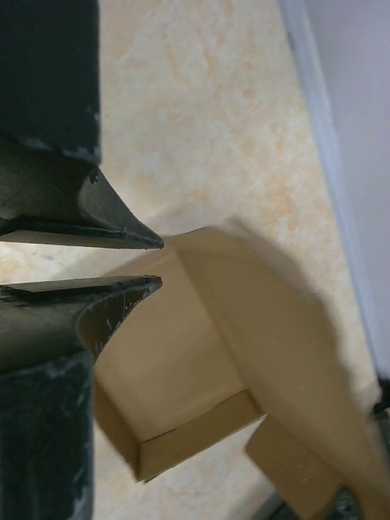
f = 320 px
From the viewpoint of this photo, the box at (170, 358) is 44.8cm away.
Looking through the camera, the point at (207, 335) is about 44.9cm away.
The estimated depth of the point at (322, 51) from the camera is 46.6cm.
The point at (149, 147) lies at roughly 41.7cm from the camera.
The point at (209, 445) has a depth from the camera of 42.1cm.
